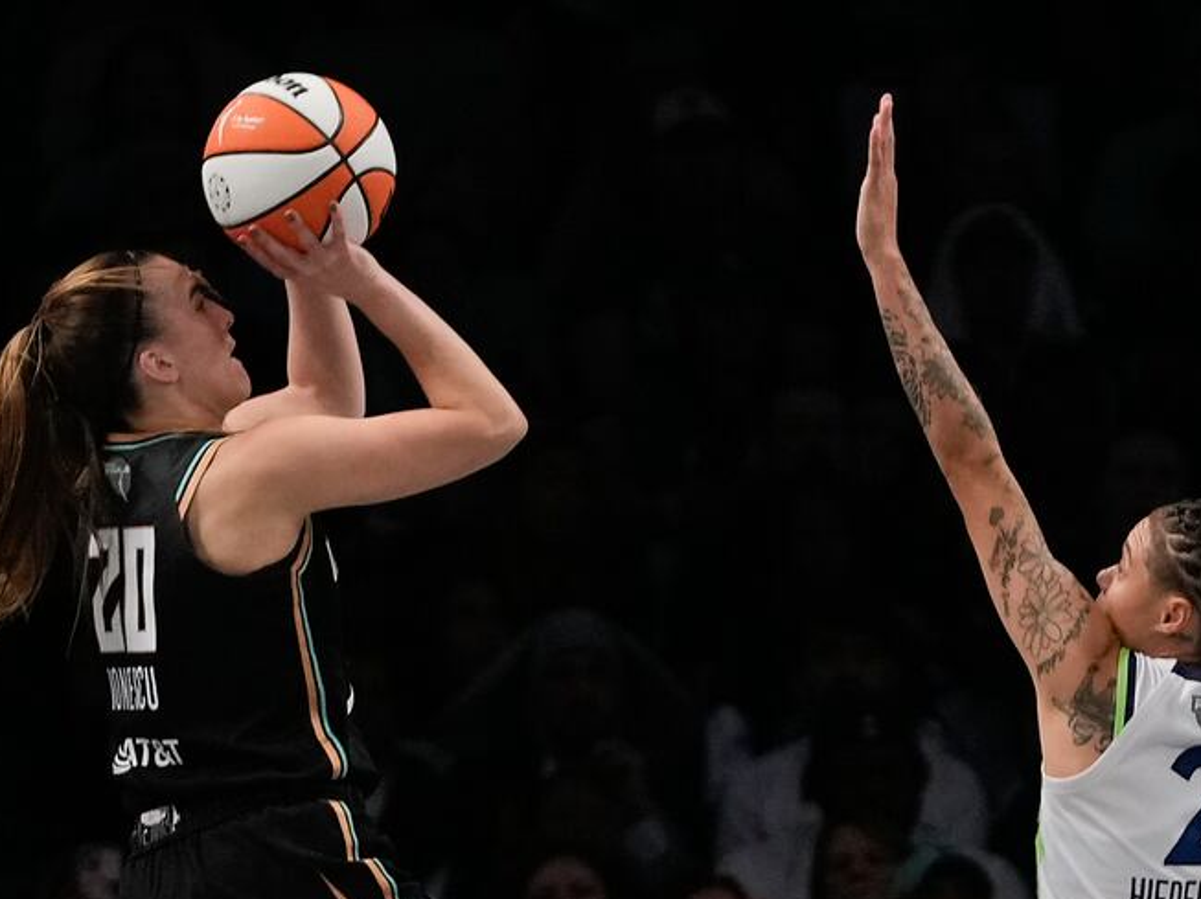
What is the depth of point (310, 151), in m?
11.955
